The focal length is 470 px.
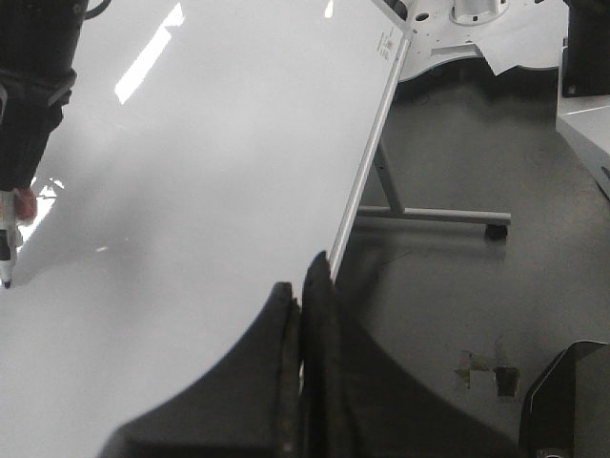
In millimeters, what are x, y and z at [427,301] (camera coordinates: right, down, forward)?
(334, 256, 1288)

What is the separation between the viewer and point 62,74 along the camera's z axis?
0.966ft

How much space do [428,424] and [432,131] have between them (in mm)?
1746

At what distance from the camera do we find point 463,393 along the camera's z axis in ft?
3.64

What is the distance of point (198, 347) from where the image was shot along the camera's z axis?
44.7cm

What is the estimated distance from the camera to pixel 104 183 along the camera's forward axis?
0.44 m

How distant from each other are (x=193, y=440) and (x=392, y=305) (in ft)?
4.29

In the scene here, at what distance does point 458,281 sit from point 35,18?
1216 mm

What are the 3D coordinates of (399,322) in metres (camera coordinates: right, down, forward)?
(0.256, 0.311, 1.276)

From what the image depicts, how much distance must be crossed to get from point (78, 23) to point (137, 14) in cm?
23.6

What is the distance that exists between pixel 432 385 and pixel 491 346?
17.3cm

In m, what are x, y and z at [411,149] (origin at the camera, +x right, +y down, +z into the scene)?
(0.383, -0.212, 1.698)

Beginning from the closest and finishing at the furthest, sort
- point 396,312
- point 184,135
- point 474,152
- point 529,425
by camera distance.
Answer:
point 184,135 < point 529,425 < point 396,312 < point 474,152

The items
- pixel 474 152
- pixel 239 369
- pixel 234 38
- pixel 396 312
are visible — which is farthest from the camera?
pixel 474 152

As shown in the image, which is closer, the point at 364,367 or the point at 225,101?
the point at 364,367

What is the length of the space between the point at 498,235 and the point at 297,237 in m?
0.98

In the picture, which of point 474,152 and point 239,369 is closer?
point 239,369

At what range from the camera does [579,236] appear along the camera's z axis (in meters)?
1.27

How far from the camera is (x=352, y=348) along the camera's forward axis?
0.288 feet

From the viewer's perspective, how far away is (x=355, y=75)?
27.08 inches

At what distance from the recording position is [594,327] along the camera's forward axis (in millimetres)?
1111

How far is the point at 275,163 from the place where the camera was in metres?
0.54

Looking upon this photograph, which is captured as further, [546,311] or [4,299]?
[546,311]
